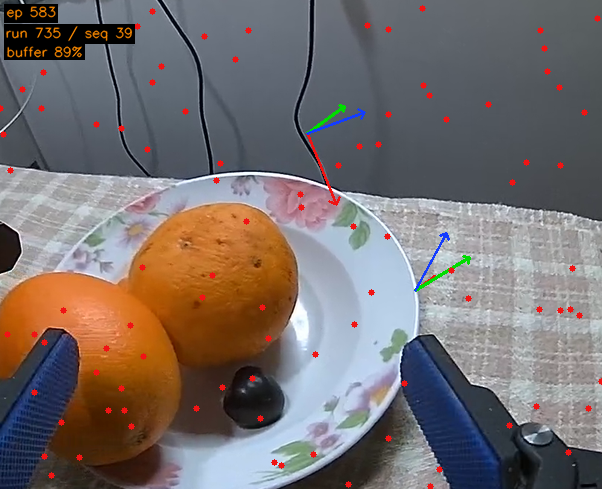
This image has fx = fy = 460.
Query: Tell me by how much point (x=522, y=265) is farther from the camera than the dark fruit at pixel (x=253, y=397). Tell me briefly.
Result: Point (x=522, y=265) sits 0.063m further back.
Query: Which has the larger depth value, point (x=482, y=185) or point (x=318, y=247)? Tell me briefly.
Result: Point (x=482, y=185), I'd say.
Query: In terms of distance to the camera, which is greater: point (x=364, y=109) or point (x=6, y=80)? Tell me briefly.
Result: Point (x=6, y=80), by depth.
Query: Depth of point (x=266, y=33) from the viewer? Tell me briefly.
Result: It's roughly 0.405m from the lens.
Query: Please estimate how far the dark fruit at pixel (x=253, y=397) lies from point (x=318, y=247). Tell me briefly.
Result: Roughly 0.088m.
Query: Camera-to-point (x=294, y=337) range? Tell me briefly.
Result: It's 0.209m away.
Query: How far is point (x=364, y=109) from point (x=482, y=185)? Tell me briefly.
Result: That's roughly 0.151m.
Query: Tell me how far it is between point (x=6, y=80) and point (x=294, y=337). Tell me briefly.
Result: ~0.579m
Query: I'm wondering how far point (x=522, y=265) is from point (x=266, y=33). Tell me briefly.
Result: It comes to 0.313m.
